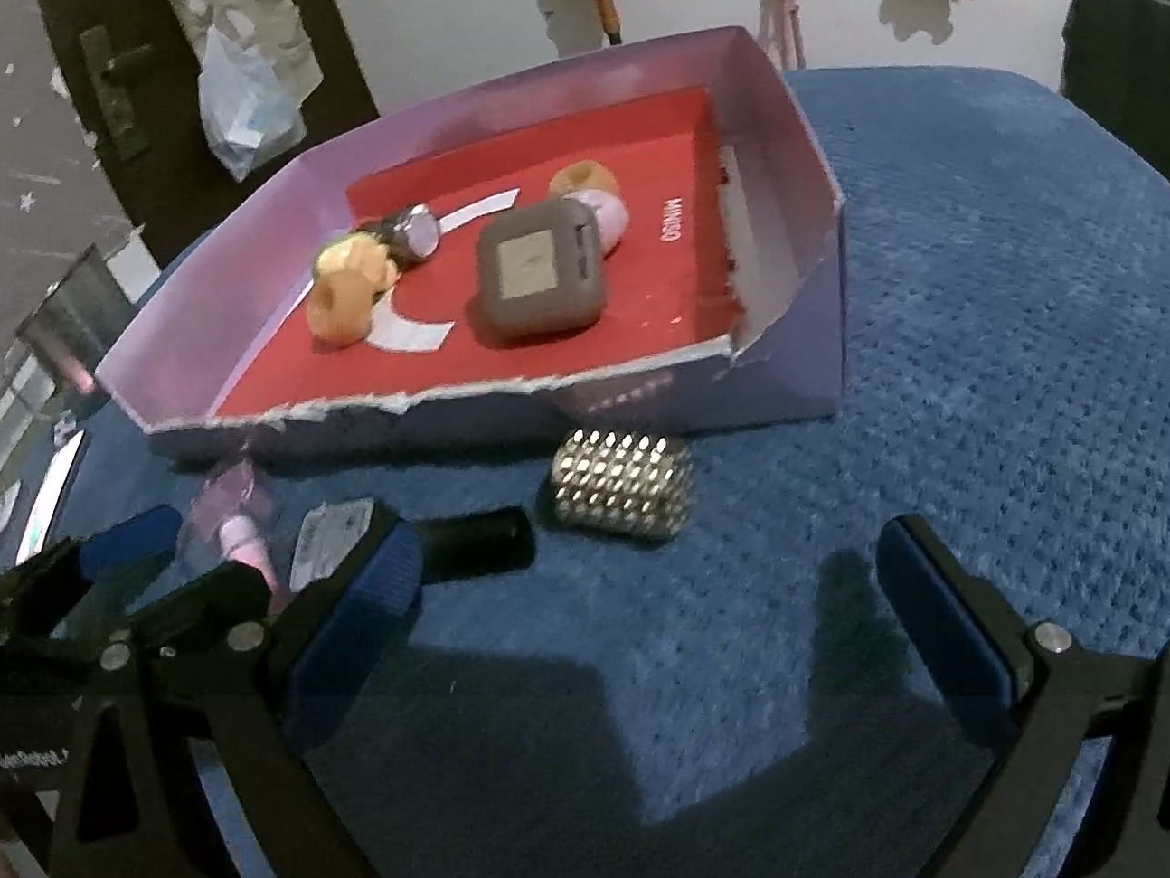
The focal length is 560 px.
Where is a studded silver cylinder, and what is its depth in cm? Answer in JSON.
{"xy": [621, 483], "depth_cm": 12.9}
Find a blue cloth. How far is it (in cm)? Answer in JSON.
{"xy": [1054, 321], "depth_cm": 15.5}
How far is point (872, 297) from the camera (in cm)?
18.6
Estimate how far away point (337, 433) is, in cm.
16.0
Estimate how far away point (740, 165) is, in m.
0.267
